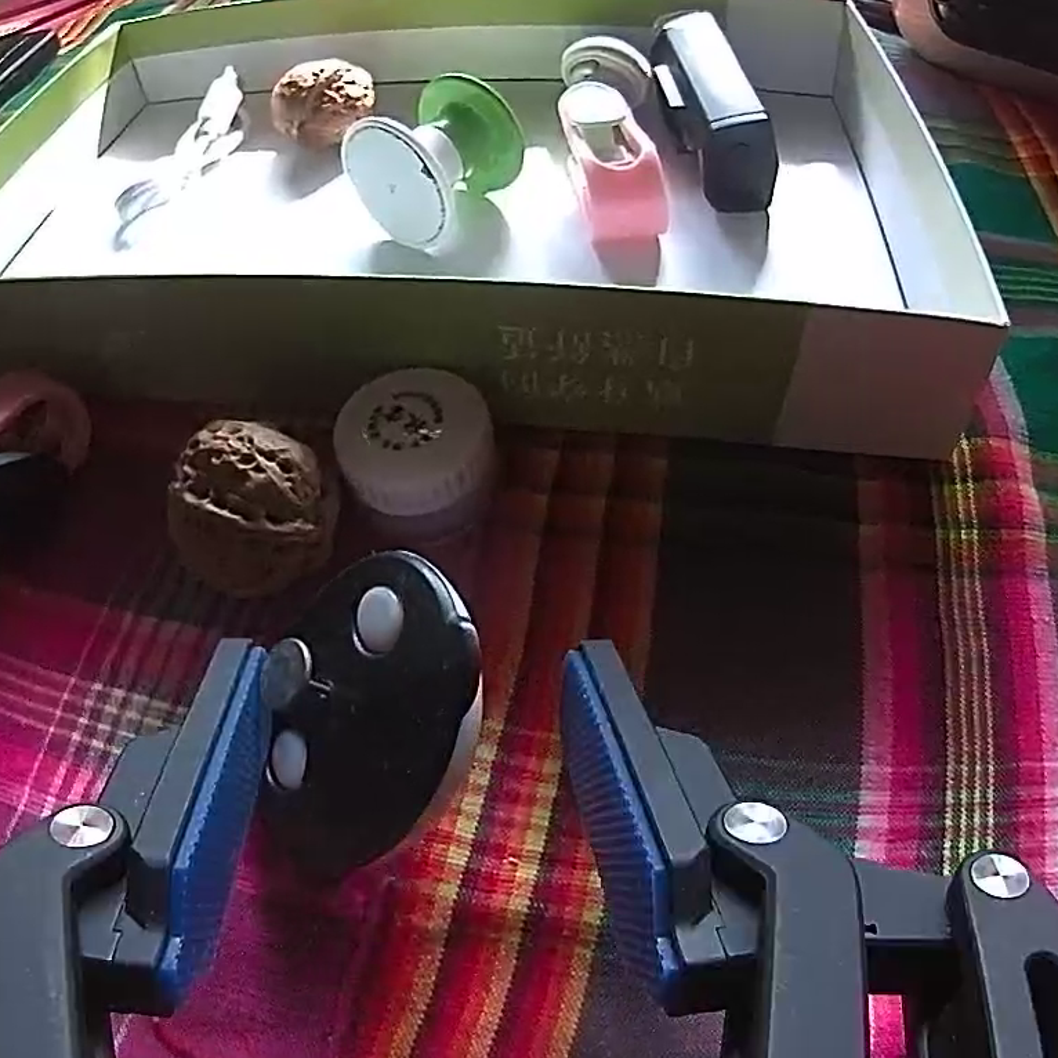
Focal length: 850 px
**Question:** If y counts upward from the bottom of the image, does min(y of the walnut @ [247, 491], y of the black disc-shaped gadget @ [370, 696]) equal the y of the walnut?
a) no
b) yes
**Answer:** a

**Question:** With scissors working up from the picture's bottom, which of the walnut or the black disc-shaped gadget do they reach first?
a) the walnut
b) the black disc-shaped gadget
**Answer:** b

